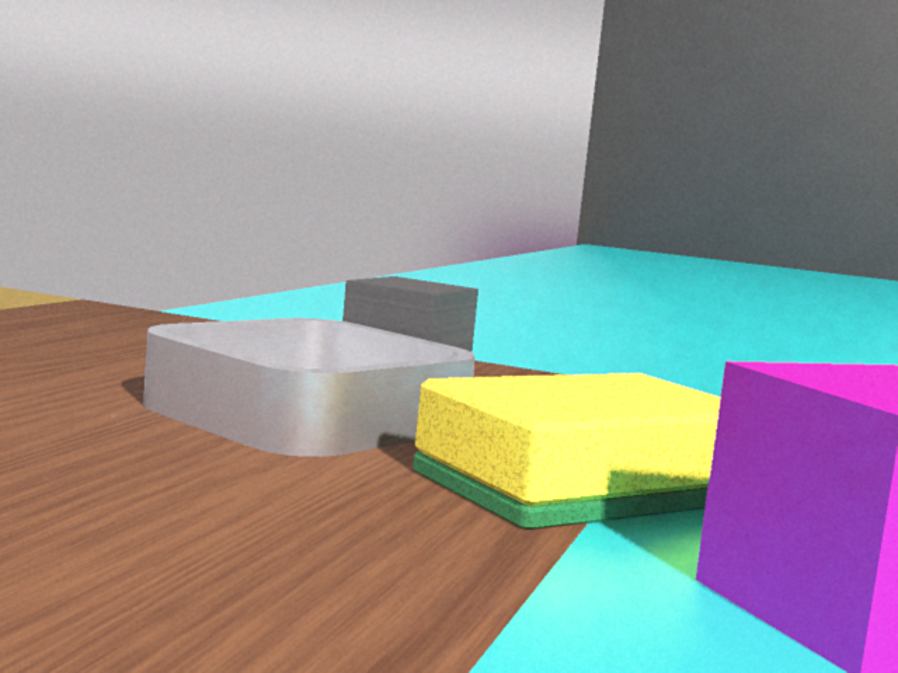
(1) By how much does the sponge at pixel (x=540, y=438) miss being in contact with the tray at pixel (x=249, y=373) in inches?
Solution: 1
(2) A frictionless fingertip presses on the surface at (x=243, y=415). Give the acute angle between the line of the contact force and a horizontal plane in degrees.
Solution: 0
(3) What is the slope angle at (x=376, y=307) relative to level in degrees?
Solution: 90
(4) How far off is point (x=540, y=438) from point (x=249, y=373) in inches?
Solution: 4
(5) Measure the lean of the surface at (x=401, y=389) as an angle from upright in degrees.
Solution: 0
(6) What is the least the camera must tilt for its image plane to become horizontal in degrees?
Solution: 81
